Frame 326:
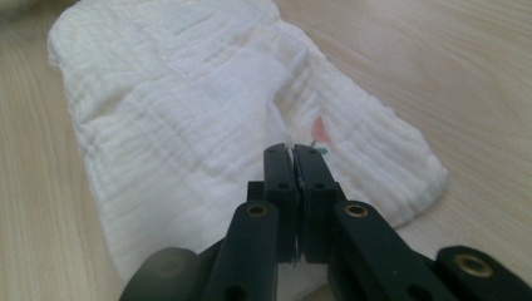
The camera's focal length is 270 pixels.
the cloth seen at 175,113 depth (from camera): 15.0cm
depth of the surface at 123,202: 11.5cm
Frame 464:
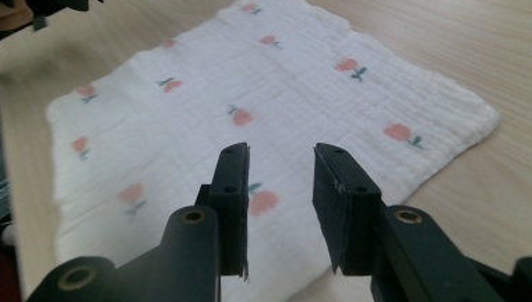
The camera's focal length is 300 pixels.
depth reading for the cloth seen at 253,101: 24.5cm
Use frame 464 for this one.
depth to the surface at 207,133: 23.3cm
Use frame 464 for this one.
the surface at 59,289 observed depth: 5.3cm
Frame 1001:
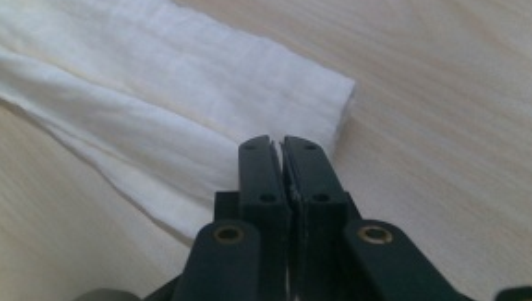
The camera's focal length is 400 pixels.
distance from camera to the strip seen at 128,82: 14.0cm
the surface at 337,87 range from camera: 12.4cm
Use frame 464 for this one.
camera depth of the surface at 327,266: 15.9cm
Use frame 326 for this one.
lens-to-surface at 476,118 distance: 12.2cm
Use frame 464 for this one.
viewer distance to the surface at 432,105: 20.9cm
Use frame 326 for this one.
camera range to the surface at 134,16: 21.9cm
